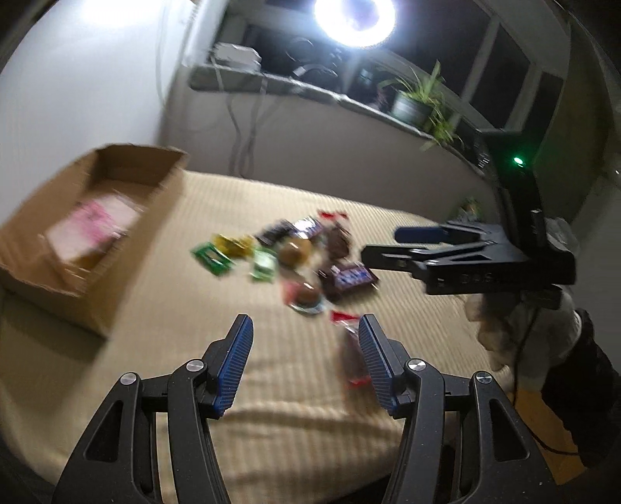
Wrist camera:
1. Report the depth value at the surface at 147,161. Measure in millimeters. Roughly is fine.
273 millimetres
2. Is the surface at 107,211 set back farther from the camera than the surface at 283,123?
No
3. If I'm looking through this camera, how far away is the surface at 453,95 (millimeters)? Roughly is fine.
1151 millimetres
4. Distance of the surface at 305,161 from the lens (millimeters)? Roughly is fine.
692 millimetres
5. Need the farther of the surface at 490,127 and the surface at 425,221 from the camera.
The surface at 490,127
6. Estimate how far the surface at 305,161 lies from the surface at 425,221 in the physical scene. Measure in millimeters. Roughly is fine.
396 millimetres
